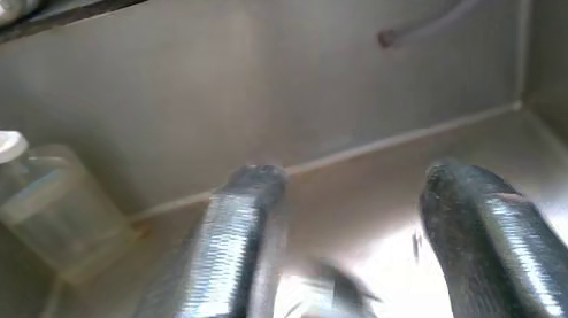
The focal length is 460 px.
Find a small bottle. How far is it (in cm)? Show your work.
Position in the image: (41, 193)
Edge pixels: (15, 234), (83, 166)
Apparent span = sqrt((83 - 15)^2 + (234 - 166)^2) = 96 px
True span ≈ 8.2 cm
Distance from the camera = focal length * true span / apparent span = 460 * 8.2 / 96 = 39.3 cm
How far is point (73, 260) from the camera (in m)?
0.44
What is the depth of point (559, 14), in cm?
38.3
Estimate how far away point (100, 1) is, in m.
0.37
